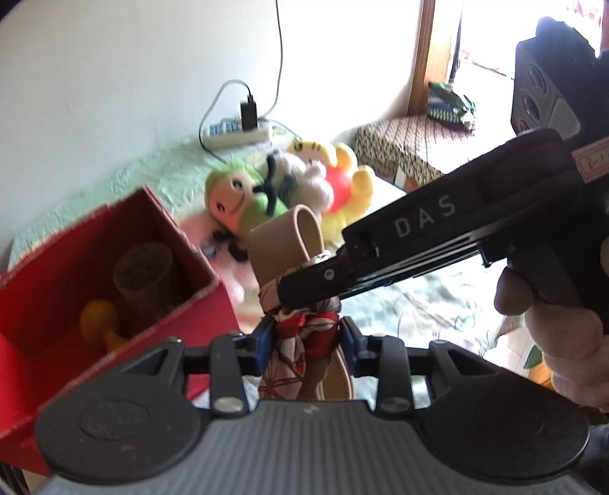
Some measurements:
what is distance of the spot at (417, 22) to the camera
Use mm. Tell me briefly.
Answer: The distance from the camera to the spot at (417, 22) is 880 mm.
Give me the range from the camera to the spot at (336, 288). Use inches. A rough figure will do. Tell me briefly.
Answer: The spot at (336, 288) is at a depth of 4 in.
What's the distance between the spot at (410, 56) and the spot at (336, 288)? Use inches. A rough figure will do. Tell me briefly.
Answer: A string stretched from the spot at (410, 56) to the spot at (336, 288) would measure 53 in.
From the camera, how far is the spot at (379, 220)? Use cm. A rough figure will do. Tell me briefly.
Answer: In camera coordinates, the spot at (379, 220) has a depth of 8 cm.
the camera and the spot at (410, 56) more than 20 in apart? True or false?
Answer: true
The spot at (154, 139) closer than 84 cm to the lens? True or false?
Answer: true
